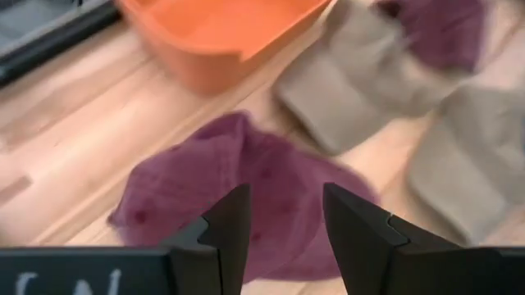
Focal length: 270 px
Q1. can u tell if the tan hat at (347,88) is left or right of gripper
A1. Right.

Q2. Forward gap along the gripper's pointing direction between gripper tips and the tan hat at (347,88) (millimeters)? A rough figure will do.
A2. 209mm.

